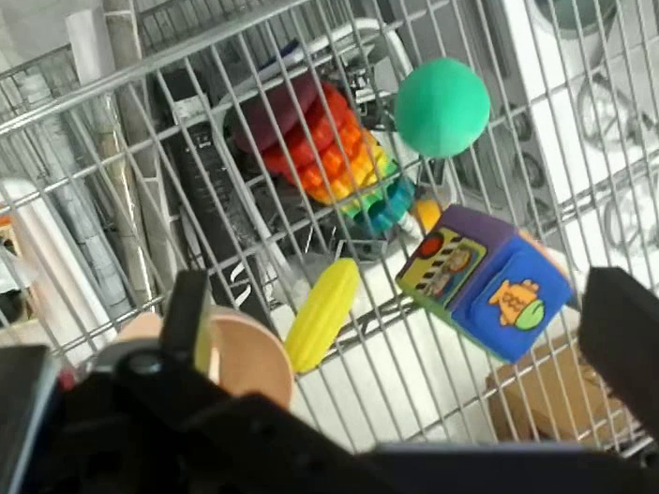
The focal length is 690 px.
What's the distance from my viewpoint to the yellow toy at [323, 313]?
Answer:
That's 49.8 centimeters.
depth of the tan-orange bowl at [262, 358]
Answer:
I'd say 47.5 centimeters.
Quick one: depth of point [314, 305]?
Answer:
50.2 centimeters from the camera.
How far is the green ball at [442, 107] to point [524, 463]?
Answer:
Somewhere around 41.3 centimeters.
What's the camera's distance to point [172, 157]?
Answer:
Estimated at 93.6 centimeters.
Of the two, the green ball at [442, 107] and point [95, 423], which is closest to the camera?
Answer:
Point [95, 423], it seems.
